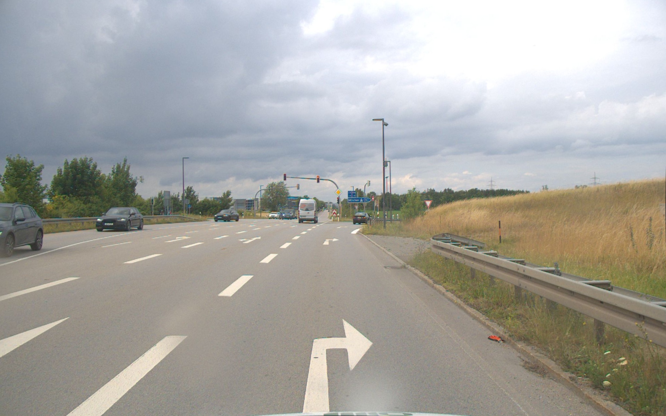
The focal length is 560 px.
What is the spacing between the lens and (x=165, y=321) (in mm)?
7798

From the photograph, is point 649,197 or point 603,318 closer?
point 603,318

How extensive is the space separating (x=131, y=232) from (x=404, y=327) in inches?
1209

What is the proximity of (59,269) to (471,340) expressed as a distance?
11.6 m

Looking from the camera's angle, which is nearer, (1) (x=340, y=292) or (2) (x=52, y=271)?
(1) (x=340, y=292)

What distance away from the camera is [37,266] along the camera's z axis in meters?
15.5

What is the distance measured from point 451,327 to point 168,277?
24.4 feet

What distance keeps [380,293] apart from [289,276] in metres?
3.19

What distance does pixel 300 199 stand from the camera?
61949 mm

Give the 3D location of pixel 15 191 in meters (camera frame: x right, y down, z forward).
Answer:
(-20.56, -0.80, 35.66)

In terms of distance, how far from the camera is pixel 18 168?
1579 inches

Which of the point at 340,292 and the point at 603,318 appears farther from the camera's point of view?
the point at 340,292

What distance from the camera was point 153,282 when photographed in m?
11.8

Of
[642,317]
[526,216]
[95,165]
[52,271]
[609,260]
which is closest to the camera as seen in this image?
[642,317]

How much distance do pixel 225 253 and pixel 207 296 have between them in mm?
9989

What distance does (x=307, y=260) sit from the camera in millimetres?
17521

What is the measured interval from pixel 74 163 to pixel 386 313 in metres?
49.2

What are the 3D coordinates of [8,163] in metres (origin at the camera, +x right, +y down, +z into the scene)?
(-23.60, -2.81, 40.04)

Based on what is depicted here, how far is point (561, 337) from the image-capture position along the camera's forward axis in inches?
252

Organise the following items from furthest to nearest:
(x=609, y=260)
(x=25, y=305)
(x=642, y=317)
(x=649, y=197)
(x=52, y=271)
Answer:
1. (x=649, y=197)
2. (x=52, y=271)
3. (x=609, y=260)
4. (x=25, y=305)
5. (x=642, y=317)

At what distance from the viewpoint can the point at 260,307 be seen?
906 centimetres

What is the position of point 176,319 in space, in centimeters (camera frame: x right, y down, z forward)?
(-231, 157, 800)

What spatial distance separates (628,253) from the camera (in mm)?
11486
